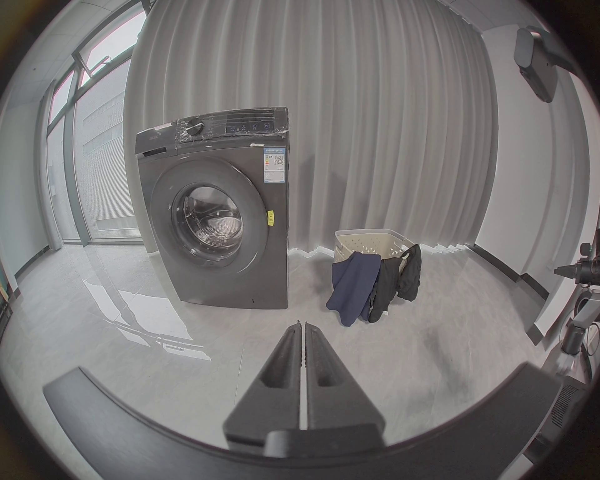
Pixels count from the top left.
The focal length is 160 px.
Query: Tell me the distance between the camera and the spot at pixel (373, 217).
Options: 117.4cm | 254.6cm | 54.2cm | 552.1cm
Result: 117.4cm
Query: Looking at this photo, what's the depth of the spot at pixel (425, 130)?
Options: 85.5cm | 148.6cm
Result: 85.5cm
Query: what depth is the spot at pixel (257, 189) at
Options: 51.1cm | 171.1cm | 93.5cm
Result: 51.1cm
Query: How far apart, point to point, are the spot at pixel (163, 146) and the spot at pixel (257, 189)?
Options: 21.3cm | 37.5cm | 66.3cm | 117.0cm
Result: 37.5cm
